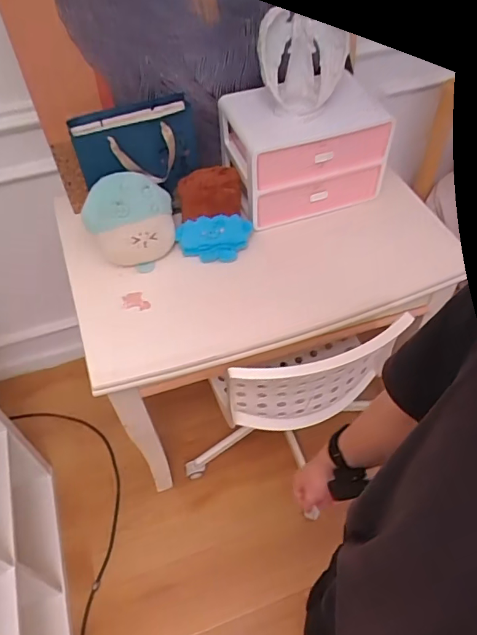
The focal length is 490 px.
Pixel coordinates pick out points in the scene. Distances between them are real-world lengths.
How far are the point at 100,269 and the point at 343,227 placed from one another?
61.7 centimetres

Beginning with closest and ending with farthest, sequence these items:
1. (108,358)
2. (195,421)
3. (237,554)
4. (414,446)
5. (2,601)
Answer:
(414,446), (108,358), (2,601), (237,554), (195,421)

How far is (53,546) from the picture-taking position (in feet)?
4.710

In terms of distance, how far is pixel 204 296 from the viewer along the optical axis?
123.0 centimetres

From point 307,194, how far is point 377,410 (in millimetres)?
695

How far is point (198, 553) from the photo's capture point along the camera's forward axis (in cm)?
142.3

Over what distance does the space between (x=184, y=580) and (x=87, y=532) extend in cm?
33.4

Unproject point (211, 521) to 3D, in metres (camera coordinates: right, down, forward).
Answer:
(-0.080, 0.613, 1.483)

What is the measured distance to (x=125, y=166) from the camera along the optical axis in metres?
1.099

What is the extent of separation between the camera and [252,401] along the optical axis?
3.768ft

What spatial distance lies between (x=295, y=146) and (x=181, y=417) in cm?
94.2

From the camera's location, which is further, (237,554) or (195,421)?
(195,421)

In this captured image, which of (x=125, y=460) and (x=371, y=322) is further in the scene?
(x=125, y=460)

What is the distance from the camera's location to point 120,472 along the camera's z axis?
5.361 ft

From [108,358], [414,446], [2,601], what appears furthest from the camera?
[2,601]

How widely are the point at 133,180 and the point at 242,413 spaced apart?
0.596 meters

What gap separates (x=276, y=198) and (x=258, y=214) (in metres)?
0.057

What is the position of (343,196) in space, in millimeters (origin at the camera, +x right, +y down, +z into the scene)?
(260, -300, 1228)

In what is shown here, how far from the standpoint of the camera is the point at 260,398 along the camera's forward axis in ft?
3.734

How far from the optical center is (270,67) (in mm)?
1107

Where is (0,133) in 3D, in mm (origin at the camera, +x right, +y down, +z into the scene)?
(-570, -442, 1187)

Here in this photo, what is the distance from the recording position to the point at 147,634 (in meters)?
1.311

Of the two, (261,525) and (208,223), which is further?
(261,525)
